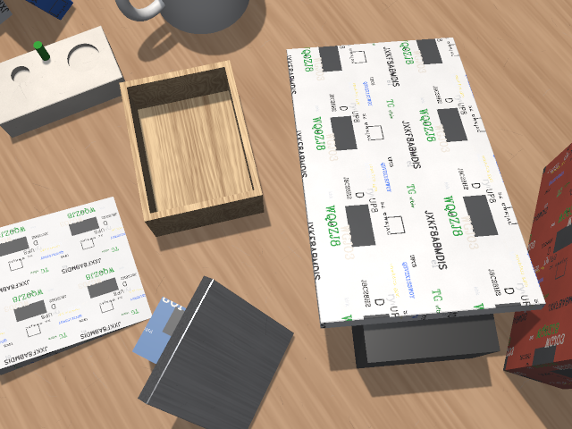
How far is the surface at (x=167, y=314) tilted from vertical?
90 degrees.
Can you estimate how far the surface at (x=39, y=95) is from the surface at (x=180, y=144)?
0.12 meters.
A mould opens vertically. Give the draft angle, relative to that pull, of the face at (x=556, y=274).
0 degrees.
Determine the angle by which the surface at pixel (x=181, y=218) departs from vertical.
0 degrees.
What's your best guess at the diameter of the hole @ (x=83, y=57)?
0.03 meters.
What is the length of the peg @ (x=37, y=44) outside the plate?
0.02 meters.
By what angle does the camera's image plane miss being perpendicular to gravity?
17 degrees.
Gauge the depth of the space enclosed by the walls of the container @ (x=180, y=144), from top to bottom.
0.04 meters.
